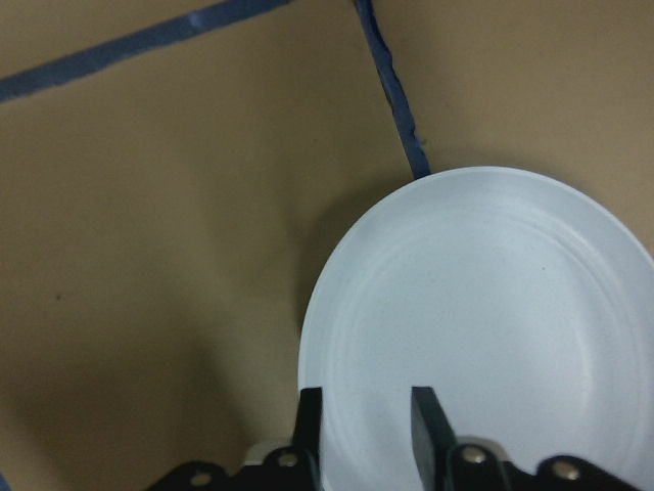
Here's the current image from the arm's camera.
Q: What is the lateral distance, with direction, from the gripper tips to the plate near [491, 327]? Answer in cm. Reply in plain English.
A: The left/right displacement of the plate near [491, 327] relative to the tool tip is 8.0cm right.
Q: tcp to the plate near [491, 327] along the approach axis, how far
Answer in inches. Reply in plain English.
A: The forward distance from the fingertips along the gripper's axis to the plate near [491, 327] is 4.4in.
